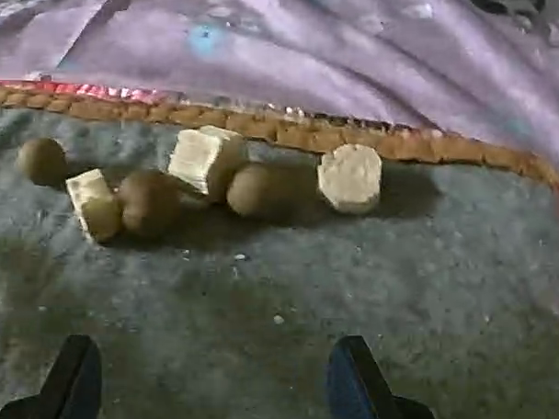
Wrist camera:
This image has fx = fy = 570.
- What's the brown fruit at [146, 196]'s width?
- Around 0.022 metres, I'd say.
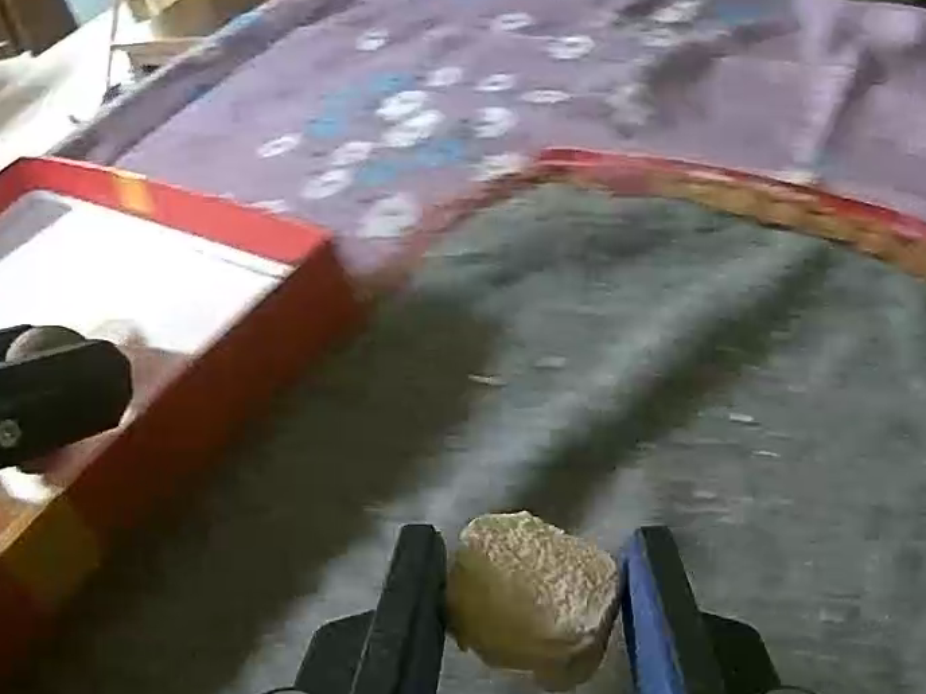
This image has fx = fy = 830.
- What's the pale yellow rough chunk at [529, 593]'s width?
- Around 0.024 metres, I'd say.
